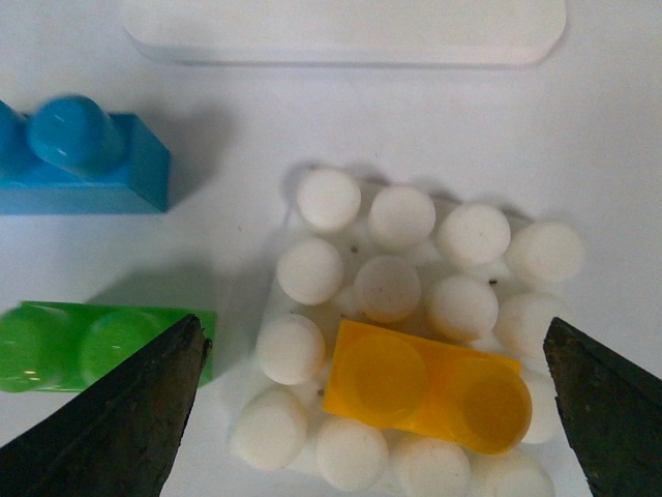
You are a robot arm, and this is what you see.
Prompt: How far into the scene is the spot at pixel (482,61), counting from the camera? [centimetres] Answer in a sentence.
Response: The camera sees the spot at pixel (482,61) at a depth of 20.7 cm.

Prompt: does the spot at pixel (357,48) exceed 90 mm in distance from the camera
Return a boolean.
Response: True

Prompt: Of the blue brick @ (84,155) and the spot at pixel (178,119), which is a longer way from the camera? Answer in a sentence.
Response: Between the blue brick @ (84,155) and the spot at pixel (178,119), the one lying at greater depth is the spot at pixel (178,119).

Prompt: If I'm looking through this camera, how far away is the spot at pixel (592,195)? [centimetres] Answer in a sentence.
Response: From the lens, the spot at pixel (592,195) is about 20.6 cm away.

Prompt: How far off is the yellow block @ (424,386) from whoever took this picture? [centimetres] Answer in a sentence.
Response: The yellow block @ (424,386) lies at roughly 12.9 cm from the camera.

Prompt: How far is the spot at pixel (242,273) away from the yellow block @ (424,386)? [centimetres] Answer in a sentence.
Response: A straight line from the spot at pixel (242,273) to the yellow block @ (424,386) would be 9.7 cm long.

